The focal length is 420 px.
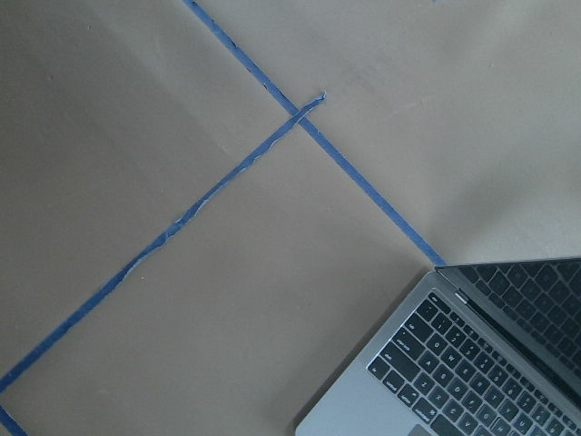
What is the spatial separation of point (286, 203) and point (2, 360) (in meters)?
0.301

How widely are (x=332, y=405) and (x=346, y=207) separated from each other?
19.3 cm

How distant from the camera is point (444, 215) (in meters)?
0.442

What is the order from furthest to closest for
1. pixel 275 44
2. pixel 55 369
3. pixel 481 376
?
pixel 275 44, pixel 481 376, pixel 55 369

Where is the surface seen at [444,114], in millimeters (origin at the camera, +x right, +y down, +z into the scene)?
(166, -114, 456)

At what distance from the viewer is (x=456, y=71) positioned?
1.520 feet

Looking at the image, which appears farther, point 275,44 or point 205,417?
point 275,44

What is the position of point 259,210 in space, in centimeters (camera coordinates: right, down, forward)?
(-3.2, -1.0, 42.4)

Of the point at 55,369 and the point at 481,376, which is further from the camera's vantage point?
the point at 481,376

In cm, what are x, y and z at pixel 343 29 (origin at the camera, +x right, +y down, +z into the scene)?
(5.7, -20.7, 45.7)

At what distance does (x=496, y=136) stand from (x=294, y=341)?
30.7 centimetres

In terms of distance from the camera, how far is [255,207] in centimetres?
42.4

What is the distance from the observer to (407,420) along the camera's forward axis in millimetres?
406

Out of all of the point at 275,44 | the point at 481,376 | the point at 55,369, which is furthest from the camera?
the point at 275,44

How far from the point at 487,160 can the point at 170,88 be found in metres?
0.343

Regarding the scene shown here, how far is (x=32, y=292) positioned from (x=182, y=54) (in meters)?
0.275

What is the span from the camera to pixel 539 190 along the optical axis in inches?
17.92

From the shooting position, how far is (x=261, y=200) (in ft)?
1.397

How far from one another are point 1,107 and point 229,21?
24.3cm

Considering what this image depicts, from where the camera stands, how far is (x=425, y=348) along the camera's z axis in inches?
16.40

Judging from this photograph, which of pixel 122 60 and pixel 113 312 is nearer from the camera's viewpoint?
pixel 113 312

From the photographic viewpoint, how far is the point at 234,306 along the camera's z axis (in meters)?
0.410

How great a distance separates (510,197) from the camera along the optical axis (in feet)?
1.480
